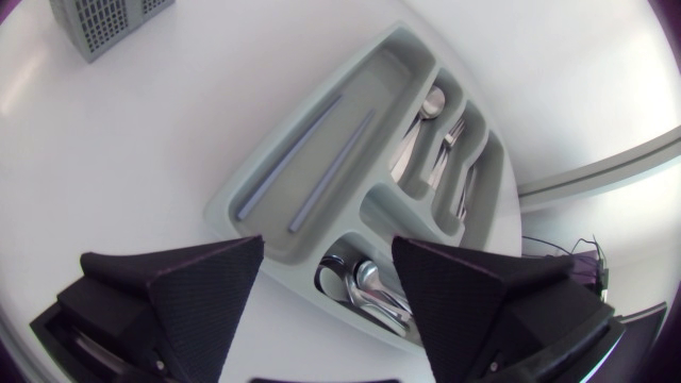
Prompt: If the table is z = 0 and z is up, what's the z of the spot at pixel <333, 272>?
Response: Its height is 1.7 cm.

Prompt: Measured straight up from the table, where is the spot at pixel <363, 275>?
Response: Its height is 1.7 cm.

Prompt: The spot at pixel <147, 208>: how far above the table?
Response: It's 0.0 cm up.

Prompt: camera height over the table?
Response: It's 20.7 cm up.

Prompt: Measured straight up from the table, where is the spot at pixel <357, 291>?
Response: Its height is 1.6 cm.

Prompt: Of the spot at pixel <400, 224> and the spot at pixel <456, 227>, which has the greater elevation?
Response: It's the spot at pixel <456, 227>.

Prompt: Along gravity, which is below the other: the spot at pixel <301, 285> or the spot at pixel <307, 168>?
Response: It's the spot at pixel <307, 168>.

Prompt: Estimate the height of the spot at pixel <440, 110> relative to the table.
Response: Its height is 2.3 cm.

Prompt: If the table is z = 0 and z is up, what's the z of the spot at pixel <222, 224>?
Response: It's 3.2 cm up.

